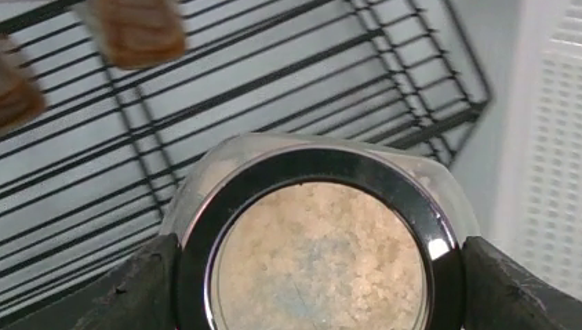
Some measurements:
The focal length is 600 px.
The distance from the camera to the spot at pixel <567, 144> comes out to 0.512 m.
The distance from the camera to the spot at pixel <58, 53> comes out to 0.563 m.
The distance from the camera to the spot at pixel <573, 162> comes out to 0.507 m.
The distance from the camera to the spot at pixel <520, 228> comes out to 0.491 m.
The distance from the camera to the spot at pixel <359, 40> comes out to 0.550 m.
